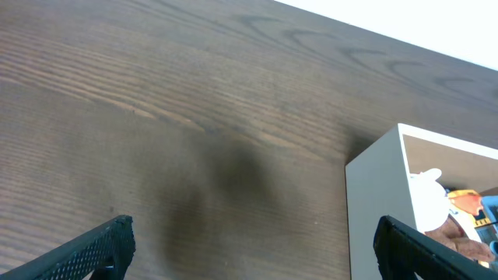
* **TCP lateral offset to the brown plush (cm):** 18.6 to the right
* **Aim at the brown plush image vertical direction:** down
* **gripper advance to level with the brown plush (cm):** 10.2
